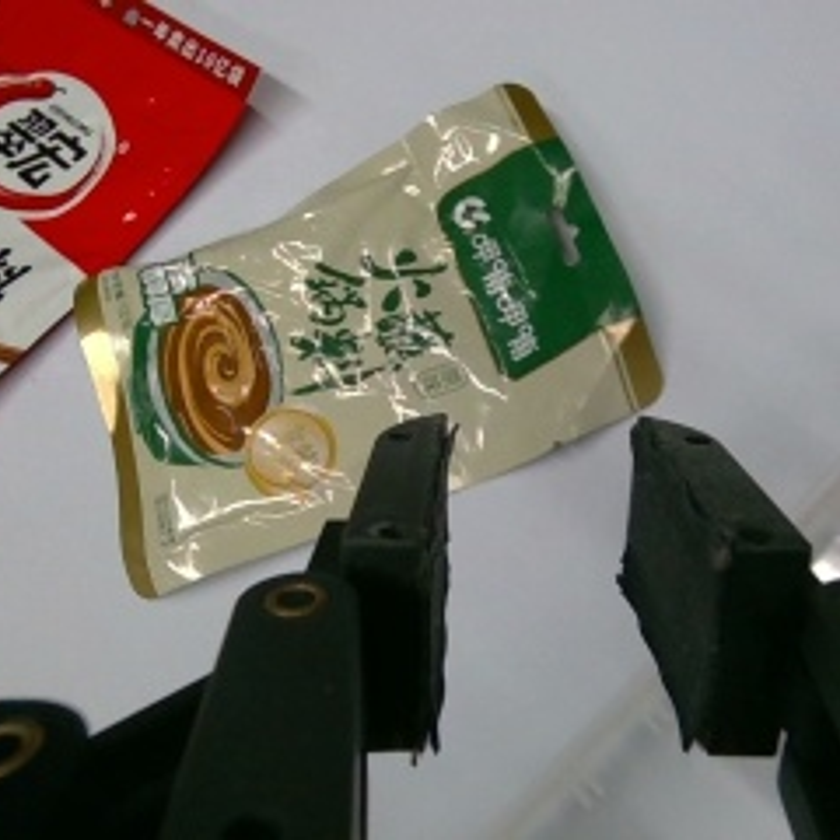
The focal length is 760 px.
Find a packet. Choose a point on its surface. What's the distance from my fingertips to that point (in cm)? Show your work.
Where the fingertips would meet: pixel (525, 465), depth ≈ 11.2 cm
Packet: pixel (432, 295), depth ≈ 25.3 cm
Forward = object depth - fingertip depth = 25.3 - 11.2 = 14.1 cm
Right of the fingertips ≈ -2.0 cm
Down from the fingertips ≈ -4.8 cm
Total distance = √(forward² + right² + down²) = √(14.1² + (-2.0)² + (-4.8)²) = 15.0 cm
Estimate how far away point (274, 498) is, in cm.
23.8
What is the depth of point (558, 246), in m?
0.247
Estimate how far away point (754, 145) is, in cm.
26.4
